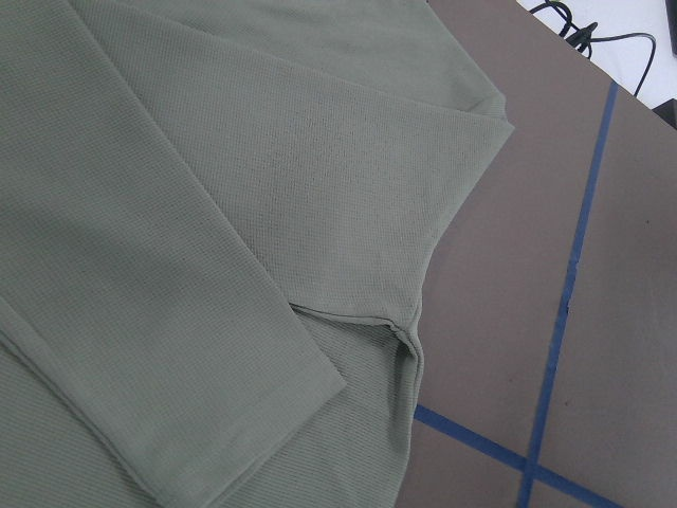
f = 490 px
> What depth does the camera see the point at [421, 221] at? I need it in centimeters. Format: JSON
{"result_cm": 35.9}
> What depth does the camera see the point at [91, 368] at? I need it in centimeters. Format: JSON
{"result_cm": 25.3}
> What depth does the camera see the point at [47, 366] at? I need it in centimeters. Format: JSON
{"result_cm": 24.5}
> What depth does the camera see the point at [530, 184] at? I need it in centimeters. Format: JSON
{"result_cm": 42.5}
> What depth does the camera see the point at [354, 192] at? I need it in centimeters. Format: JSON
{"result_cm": 34.9}
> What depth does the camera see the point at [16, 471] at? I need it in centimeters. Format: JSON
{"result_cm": 23.1}
